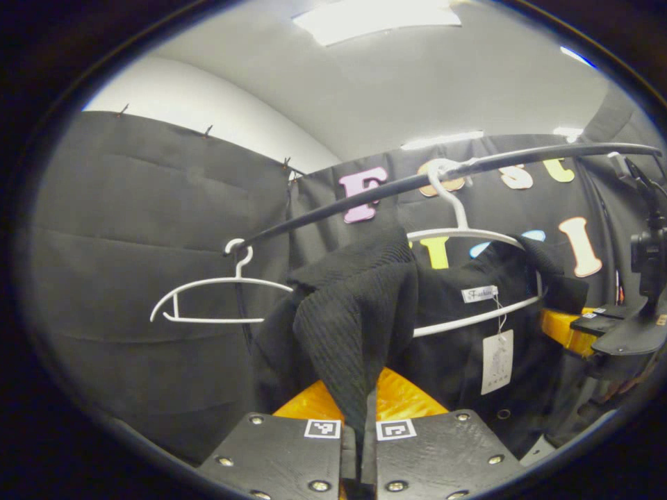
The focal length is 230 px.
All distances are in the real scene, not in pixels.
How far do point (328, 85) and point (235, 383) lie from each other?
266.9 cm

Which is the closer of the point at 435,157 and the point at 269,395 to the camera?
the point at 269,395

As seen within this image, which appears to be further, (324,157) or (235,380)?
(324,157)

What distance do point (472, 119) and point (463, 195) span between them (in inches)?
76.46

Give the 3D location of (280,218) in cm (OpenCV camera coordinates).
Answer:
(-32.6, -21.7, 131.6)

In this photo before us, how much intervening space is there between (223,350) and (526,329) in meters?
1.077

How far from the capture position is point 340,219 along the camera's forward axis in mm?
1227

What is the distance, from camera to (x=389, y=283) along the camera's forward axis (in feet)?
0.437

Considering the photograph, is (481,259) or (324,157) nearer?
(481,259)

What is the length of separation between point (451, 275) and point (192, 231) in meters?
1.001

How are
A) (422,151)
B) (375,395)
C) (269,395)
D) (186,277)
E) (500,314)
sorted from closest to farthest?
1. (375,395)
2. (269,395)
3. (500,314)
4. (186,277)
5. (422,151)

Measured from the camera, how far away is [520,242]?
20.1cm

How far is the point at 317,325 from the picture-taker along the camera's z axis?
104mm

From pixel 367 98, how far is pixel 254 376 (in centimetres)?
249.7

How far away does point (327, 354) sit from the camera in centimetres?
9.3

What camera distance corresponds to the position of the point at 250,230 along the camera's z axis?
1.121m

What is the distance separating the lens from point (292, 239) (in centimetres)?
131.0

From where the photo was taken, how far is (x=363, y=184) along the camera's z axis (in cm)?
120.9

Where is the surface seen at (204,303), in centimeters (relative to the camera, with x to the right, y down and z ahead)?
(-56.2, 25.3, 82.0)

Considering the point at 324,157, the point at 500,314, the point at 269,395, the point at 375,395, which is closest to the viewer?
the point at 375,395

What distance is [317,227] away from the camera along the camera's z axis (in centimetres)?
127.1

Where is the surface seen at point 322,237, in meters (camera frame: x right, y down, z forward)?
(-0.061, -0.081, 1.238)

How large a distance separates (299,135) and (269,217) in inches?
56.98
